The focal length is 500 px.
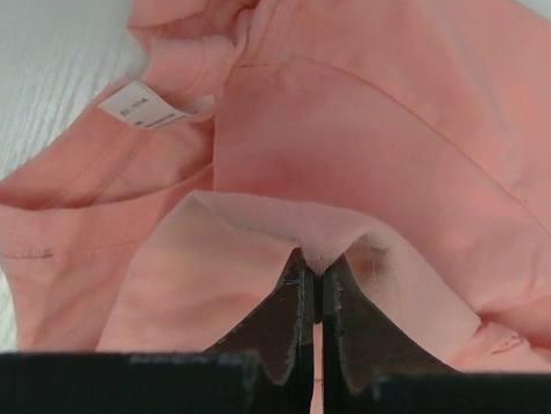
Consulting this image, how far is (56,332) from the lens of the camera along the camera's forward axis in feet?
0.74

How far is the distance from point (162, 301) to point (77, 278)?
45 mm

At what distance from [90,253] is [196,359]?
19.8 cm

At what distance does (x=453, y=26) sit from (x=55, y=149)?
0.598ft

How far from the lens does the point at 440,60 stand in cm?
22.2

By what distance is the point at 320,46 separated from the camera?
0.21 metres

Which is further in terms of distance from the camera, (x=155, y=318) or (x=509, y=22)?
(x=509, y=22)

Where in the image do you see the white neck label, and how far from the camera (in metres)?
(152, 107), 0.196 metres

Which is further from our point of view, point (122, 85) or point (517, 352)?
point (517, 352)

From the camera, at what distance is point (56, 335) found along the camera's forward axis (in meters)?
0.23

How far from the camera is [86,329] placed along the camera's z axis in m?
0.23

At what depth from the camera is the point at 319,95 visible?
222 millimetres

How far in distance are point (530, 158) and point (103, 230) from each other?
21.2cm

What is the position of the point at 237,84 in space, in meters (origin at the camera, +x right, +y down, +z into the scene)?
(-0.016, -0.052, 0.214)

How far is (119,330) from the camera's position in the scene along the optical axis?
0.21 meters

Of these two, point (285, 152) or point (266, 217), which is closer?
point (266, 217)

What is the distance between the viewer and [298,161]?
0.729 ft

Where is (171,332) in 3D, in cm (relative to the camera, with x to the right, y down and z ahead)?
(-4.0, 5.0, 20.3)
